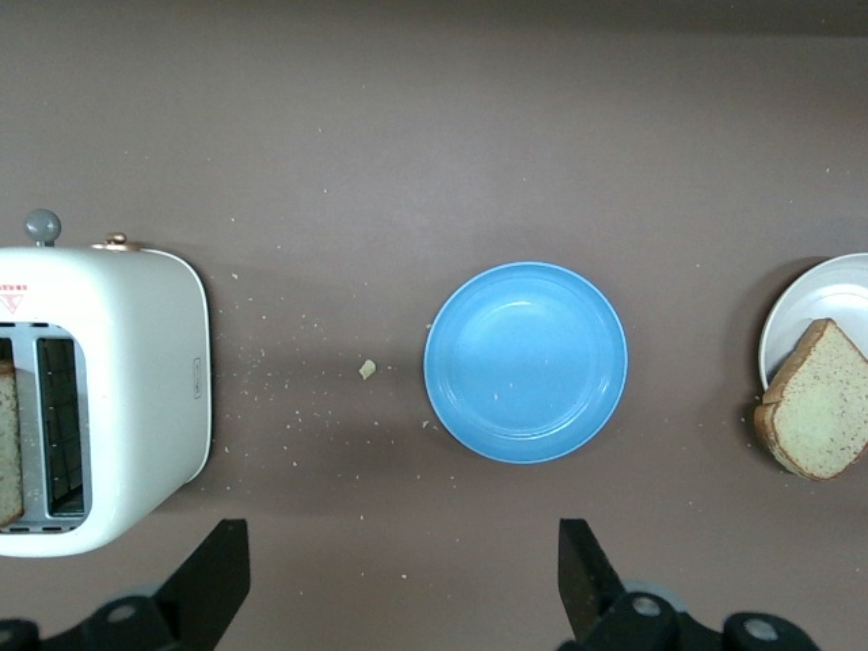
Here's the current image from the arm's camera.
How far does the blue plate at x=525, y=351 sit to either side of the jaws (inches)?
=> 3.8 right
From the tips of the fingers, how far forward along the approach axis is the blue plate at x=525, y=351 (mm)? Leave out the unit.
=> 362
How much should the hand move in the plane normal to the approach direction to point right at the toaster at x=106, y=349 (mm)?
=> 218 left, 33 up
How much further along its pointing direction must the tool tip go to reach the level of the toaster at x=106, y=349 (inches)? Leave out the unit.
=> 7.7
